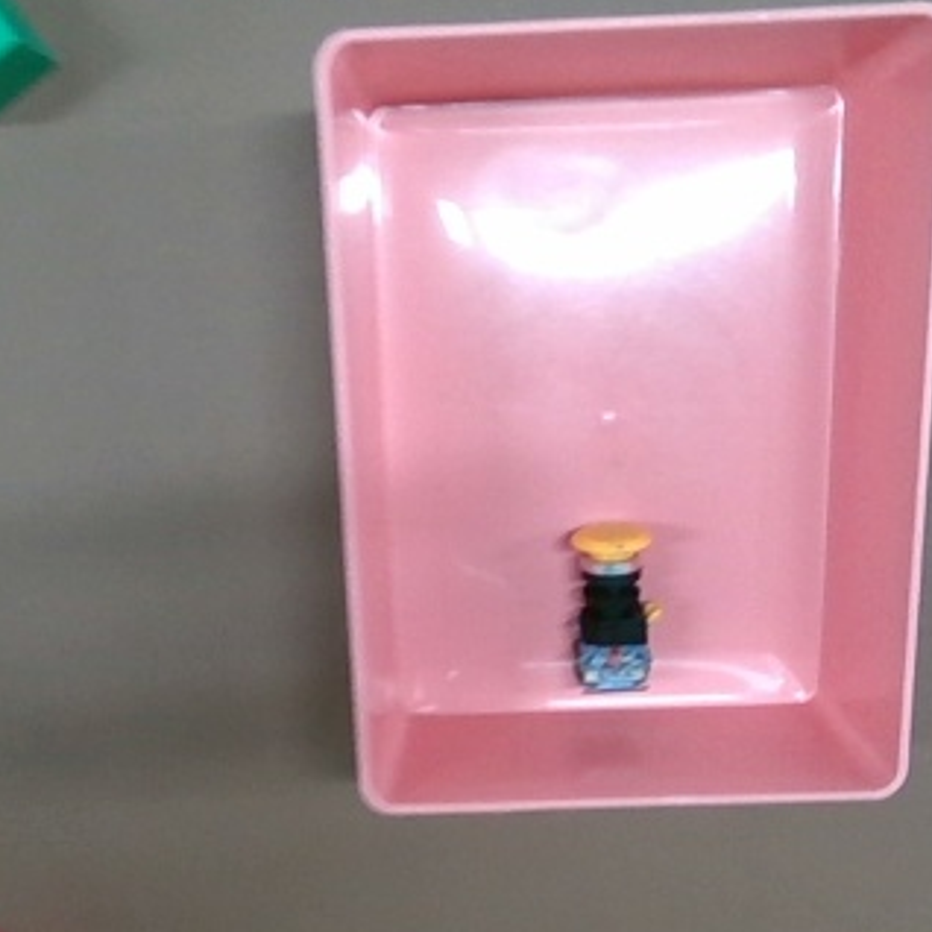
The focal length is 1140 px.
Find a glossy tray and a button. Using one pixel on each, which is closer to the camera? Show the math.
Glossy tray: at (910, 408), depth ~ 47.4 cm
Button: at (611, 599), depth ~ 55.4 cm
Compare the depths: 47.4 < 55.4
Closer to the camera: glossy tray
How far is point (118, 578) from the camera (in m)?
0.586
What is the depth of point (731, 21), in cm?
43.0
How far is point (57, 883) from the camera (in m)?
0.633
